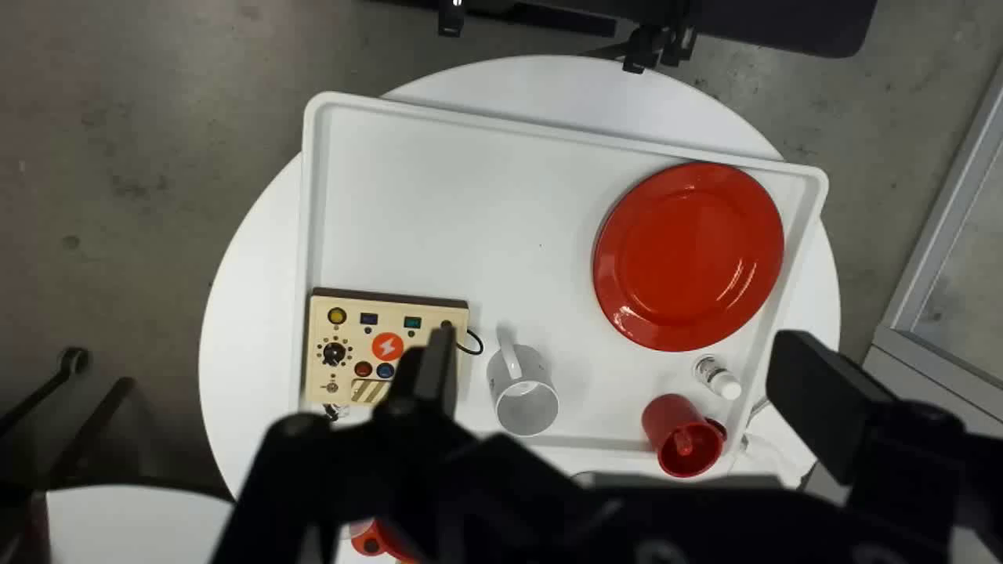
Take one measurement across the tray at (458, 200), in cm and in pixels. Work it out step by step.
True size ≈ 65.1 cm
Endpoints: (298, 252), (777, 326)
Size in pixels = √((777 - 298)² + (326 - 252)²) = 485 px
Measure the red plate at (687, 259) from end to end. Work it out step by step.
True size ≈ 25.6 cm
Endpoints: (617, 327), (759, 185)
Size in pixels = √((759 - 617)² + (327 - 185)²) = 201 px
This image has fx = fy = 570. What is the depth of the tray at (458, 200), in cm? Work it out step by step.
Depth = focal length · true size / size in pixels = 570 · 65.1 / 485 = 76.5 cm
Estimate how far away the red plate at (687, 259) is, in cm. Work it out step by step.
Depth = focal length · true size / size in pixels = 570 · 25.6 / 201 = 72.6 cm
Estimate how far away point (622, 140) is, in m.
0.696
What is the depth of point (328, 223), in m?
0.705
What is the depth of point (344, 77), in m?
1.414
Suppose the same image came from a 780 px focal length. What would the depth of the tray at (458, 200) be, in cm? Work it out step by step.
Depth = focal length · true size / size in pixels = 780 · 65.1 / 485 = 104.7 cm
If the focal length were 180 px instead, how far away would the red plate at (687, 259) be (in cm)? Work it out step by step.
Depth = focal length · true size / size in pixels = 180 · 25.6 / 201 = 22.9 cm
